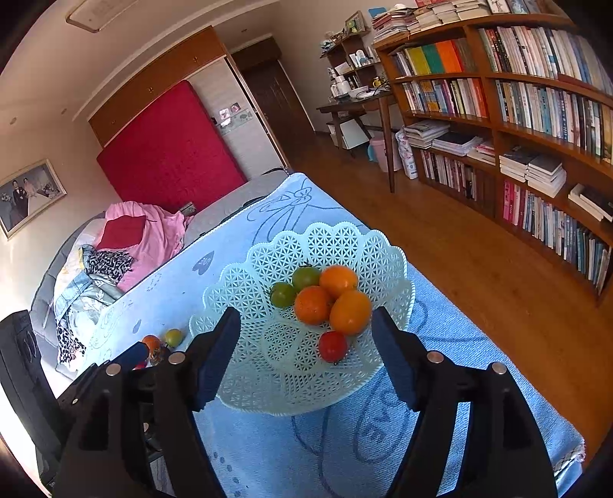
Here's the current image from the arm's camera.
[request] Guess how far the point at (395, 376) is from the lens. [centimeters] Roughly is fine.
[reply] About 8cm.
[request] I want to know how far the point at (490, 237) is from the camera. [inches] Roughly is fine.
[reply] Estimated at 38in.
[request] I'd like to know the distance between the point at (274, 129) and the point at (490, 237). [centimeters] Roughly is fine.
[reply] Somewhere around 491cm.
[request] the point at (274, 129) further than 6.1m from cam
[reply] no
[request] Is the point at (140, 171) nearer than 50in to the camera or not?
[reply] no
